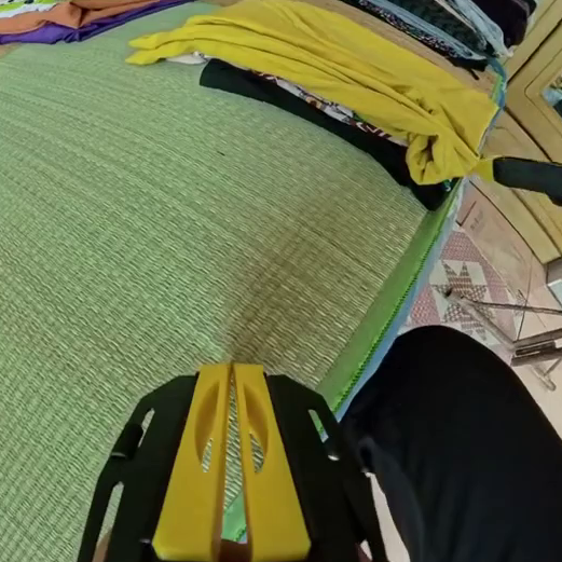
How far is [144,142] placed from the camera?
317 millimetres

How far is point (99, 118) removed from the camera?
0.349 m

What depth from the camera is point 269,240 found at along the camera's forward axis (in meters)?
0.256

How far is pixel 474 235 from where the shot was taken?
154.1 centimetres

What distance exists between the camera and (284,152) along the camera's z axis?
34.2 cm

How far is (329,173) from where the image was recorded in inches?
13.18

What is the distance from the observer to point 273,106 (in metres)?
0.397

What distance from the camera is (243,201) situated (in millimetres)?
294
